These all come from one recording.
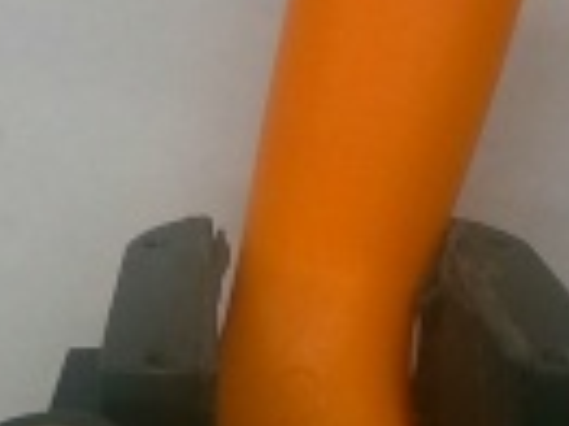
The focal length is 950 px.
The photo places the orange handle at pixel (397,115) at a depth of 8 centimetres.
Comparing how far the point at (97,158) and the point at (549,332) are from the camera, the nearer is the point at (549,332).
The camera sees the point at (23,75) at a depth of 14 centimetres.
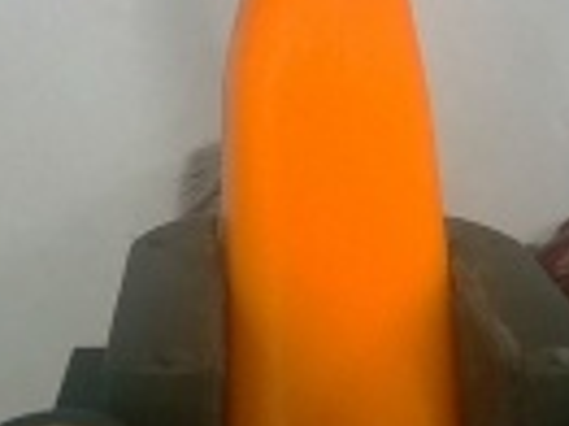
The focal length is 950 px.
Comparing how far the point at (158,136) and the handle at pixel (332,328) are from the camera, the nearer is the handle at pixel (332,328).
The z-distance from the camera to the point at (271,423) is 8 centimetres.
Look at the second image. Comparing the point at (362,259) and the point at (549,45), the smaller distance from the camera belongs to the point at (362,259).
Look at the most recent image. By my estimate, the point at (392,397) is 8 centimetres from the camera.
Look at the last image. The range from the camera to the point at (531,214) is 16 centimetres.
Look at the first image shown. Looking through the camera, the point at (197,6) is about 14 centimetres away.
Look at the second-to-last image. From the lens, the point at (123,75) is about 14 centimetres away.
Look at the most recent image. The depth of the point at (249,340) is 8 centimetres.
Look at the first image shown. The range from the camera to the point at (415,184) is 8 centimetres.
